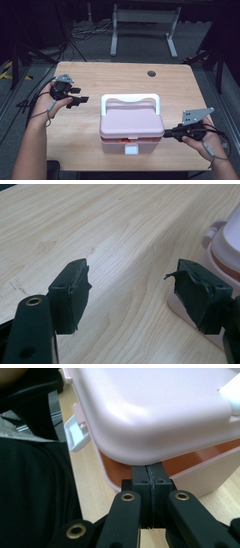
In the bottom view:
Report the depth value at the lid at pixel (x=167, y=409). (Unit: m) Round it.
The camera sees the lid at pixel (x=167, y=409) at a depth of 0.08m.
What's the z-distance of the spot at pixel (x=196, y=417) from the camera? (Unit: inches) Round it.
Seen from the camera, the spot at pixel (x=196, y=417) lies at a depth of 3in.
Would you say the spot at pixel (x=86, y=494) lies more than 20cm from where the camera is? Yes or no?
yes
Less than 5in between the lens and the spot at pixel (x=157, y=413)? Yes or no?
yes
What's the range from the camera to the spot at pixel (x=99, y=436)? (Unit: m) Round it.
The spot at pixel (x=99, y=436) lies at roughly 0.09m from the camera.
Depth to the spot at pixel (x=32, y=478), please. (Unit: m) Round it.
From where the picture was taken, the spot at pixel (x=32, y=478) is about 0.28m away.
